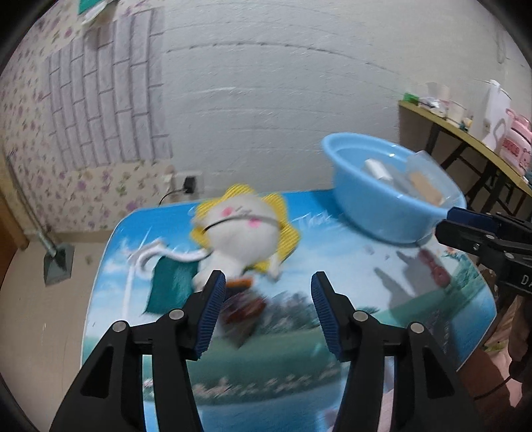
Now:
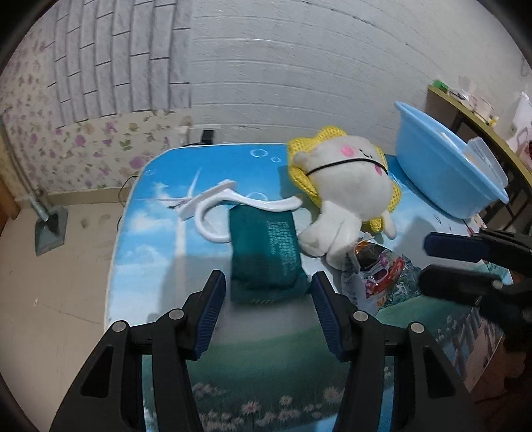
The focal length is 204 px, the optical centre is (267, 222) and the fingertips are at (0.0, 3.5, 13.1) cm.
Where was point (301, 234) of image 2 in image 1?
[194, 277]
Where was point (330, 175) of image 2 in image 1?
[212, 233]
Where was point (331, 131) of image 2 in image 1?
[235, 189]
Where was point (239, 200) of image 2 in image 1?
[164, 253]
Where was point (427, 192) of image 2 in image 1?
[358, 223]
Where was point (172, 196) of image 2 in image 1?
[131, 248]
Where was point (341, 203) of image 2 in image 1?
[225, 253]
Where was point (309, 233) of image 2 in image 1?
[197, 277]
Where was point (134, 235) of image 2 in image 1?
[106, 275]
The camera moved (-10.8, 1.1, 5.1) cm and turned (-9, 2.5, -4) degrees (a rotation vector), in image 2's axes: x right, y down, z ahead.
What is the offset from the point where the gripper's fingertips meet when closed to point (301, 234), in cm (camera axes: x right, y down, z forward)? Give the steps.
Match in image 1: (194, 277)
Lens distortion: small
Without the rotation = (194, 277) rotated by (9, -2.5, 4) degrees = (183, 239)
Disparity in x = 183 - 301 = -118 px
Pixels from centre = 183 - 267 = -84 px
Depth = (focal length * move right - pixels from centre * move ahead) / disparity = (204 * (-10.8) - (-84) * 5.1) / (-118) = (-2203.2 - (-428.4)) / (-118) = -1774.8 / (-118) = 15.0 cm
Right of the camera = (x - centre x) * depth / focal length = (301 - 267) * 15.0 / 204 = 2.5 cm
Down from the camera = (y - centre y) * depth / focal length = (234 - 222) * 15.0 / 204 = 0.9 cm
From the fingertips = (right, down, depth) - fingertips = (2.5, 0.9, 15.0) - (0.0, 3.5, 13.1) = (2.5, -2.6, 1.9) cm
Between the fingers? no
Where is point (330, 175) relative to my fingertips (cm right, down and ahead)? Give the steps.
Match in image 1: (212, 233)
Lens distortion: small
Without the rotation = (212, 233) rotated by (9, -2.5, 4) degrees = (202, 197)
Disparity in x = 202 - 330 = -128 px
Pixels from centre = 202 - 267 = -65 px
Depth = (focal length * move right - pixels from centre * move ahead) / disparity = (204 * (-10.8) - (-65) * 5.1) / (-128) = (-2203.2 - (-331.5)) / (-128) = -1871.7 / (-128) = 14.6 cm
Right of the camera: about 4.7 cm
Down from the camera: about -3.5 cm
From the fingertips = (right, down, depth) - fingertips = (4.7, -3.5, 14.6) - (0.0, 3.5, 13.1) = (4.7, -7.0, 1.5) cm
Between the fingers? no
